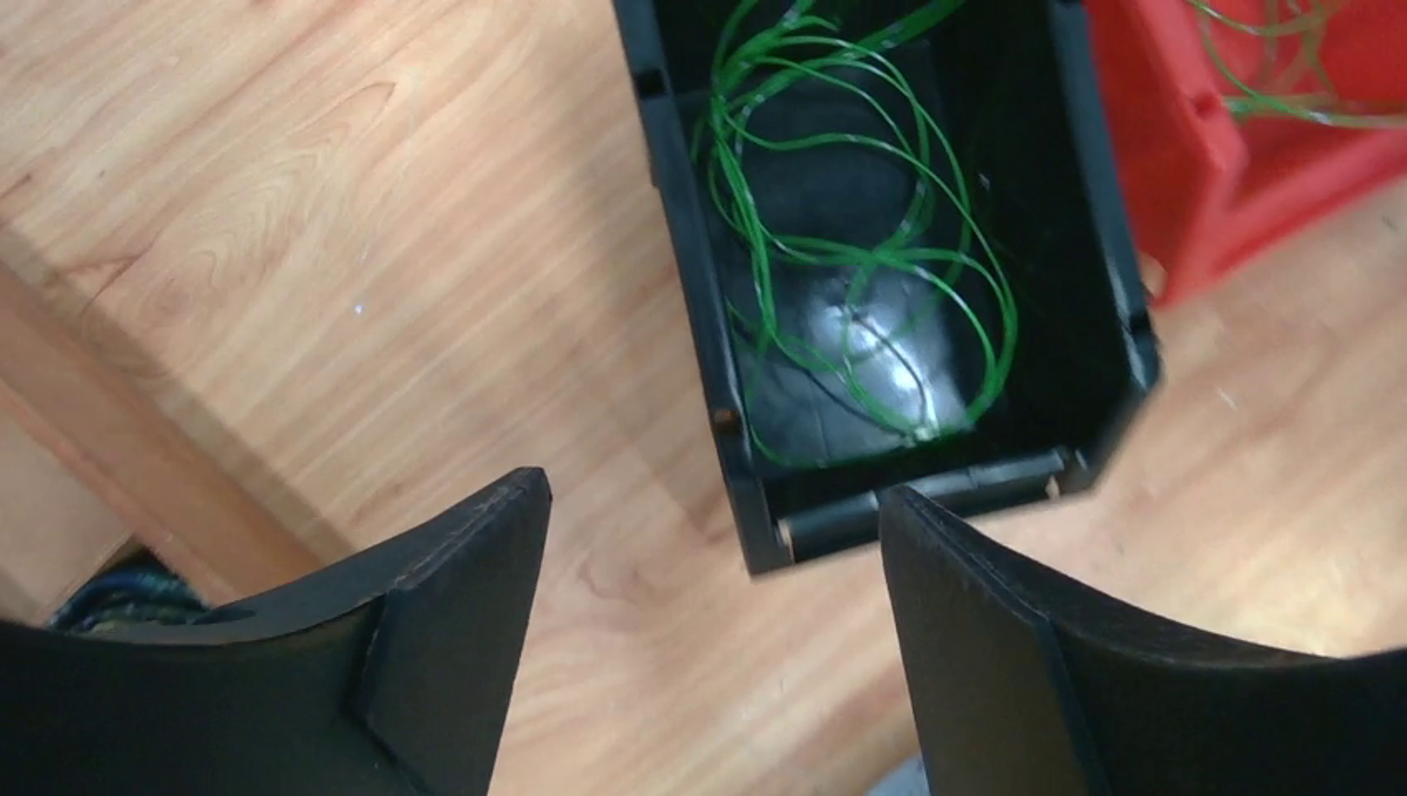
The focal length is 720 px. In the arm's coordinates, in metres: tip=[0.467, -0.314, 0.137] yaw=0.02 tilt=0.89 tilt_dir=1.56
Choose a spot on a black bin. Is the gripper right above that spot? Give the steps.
Black bin: at (999, 67)
Where the gripper would land: (707, 461)
Error right in the picture ≈ 0.085 m
Error up in the picture ≈ 0.122 m
Picture right, in the arm's axes = (cos(yaw), sin(yaw)) = (cos(0.02), sin(0.02)) = (1.000, 0.020)
Picture up, in the arm's axes = (-sin(yaw), cos(yaw)) = (-0.020, 1.000)
Move = error right * picture right + error up * picture up = 0.085 * (1.000, 0.020) + 0.122 * (-0.020, 1.000) = (0.083, 0.124) m
New position = tip + move = (0.467, -0.314) + (0.083, 0.124) = (0.550, -0.190) m
Length of the move = sqrt(0.083^2 + 0.124^2) = 0.149 m
Lined up (within 0.02 m)? 0.149 >= 0.02, so no
